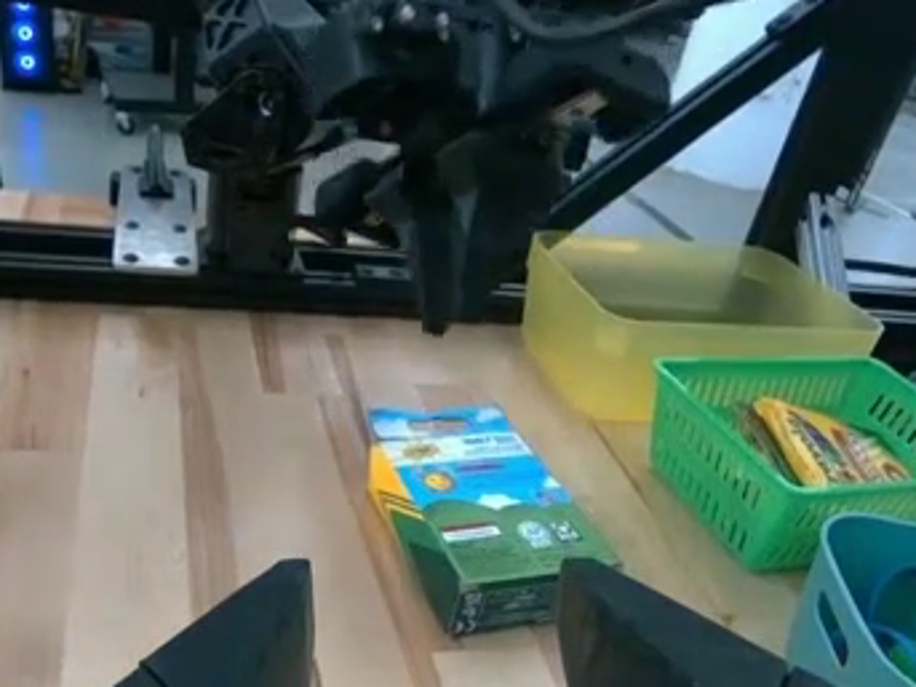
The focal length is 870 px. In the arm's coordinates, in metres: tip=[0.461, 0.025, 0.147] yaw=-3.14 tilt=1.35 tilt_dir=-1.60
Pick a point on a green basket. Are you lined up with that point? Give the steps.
Green basket: pixel (765, 511)
Going straight down, the gripper lands: below the image
Gap right in the image: about 0.181 m
Gap up in the image: about 0.215 m
Image right, in the arm's axes = (cos(yaw), sin(yaw)) = (cos(-3.14), sin(-3.14)) = (-1.000, -0.002)
Image up, in the arm's axes = (-sin(yaw), cos(yaw)) = (0.002, -1.000)
Move = gap right * image right + gap up * image up = 0.181 * (-1.000, -0.002) + 0.215 * (0.002, -1.000) = (-0.181, -0.215) m
Goal = tip + move = (0.461, 0.025) + (-0.181, -0.215) = (0.280, -0.190) m
Length of the move = sqrt((-0.181)^2 + (-0.215)^2) = 0.281 m
Lined up (within 0.02 m)? 0.281 >= 0.02, so no
